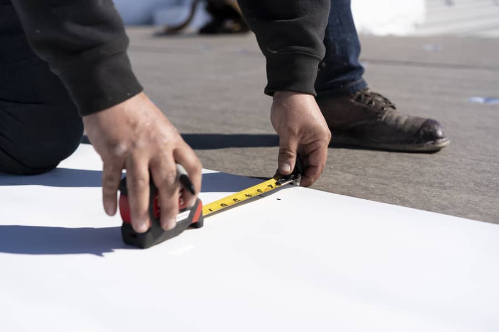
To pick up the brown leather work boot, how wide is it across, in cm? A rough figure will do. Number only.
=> 10
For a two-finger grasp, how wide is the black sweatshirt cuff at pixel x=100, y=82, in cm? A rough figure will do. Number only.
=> 8
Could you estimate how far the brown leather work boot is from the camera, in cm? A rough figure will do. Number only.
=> 157
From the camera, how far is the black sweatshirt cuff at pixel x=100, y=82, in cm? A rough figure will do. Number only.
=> 101
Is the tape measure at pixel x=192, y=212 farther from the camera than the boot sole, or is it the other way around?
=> boot sole
